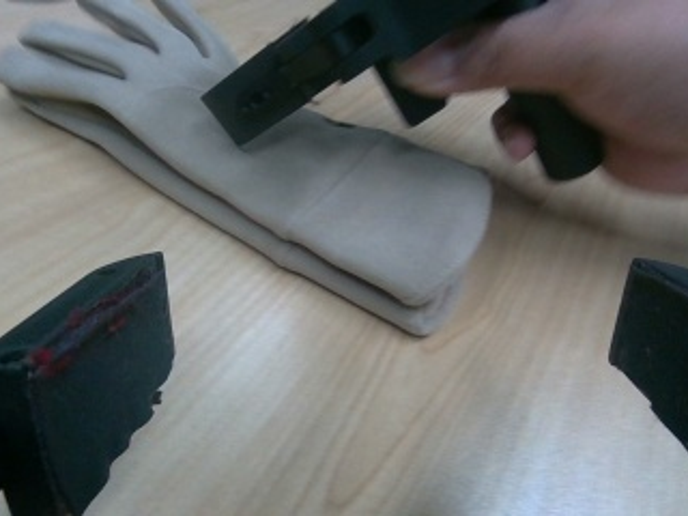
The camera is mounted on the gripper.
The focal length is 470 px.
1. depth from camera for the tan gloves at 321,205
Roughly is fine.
approximately 18 centimetres
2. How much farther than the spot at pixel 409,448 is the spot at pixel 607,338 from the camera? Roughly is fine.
approximately 4 centimetres
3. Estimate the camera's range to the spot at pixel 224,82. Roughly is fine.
approximately 17 centimetres
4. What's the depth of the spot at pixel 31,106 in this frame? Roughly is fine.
approximately 23 centimetres
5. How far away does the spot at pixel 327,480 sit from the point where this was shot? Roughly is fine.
approximately 12 centimetres
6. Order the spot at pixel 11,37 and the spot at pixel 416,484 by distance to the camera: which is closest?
the spot at pixel 416,484
